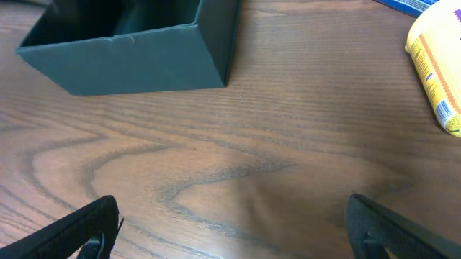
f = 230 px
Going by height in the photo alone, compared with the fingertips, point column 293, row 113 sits higher.
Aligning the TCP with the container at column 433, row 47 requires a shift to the right.
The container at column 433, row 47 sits 162 millimetres from the camera.
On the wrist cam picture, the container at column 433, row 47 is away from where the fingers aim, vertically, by 56 millimetres up.
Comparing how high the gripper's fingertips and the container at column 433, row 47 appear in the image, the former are lower.
